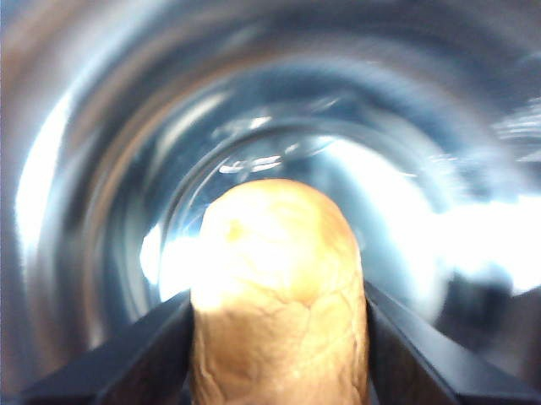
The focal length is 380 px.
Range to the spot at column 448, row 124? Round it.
About 5 in.
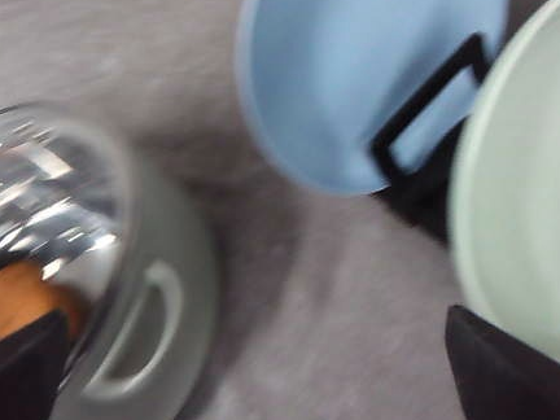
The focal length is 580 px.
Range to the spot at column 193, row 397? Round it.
About 17 in.
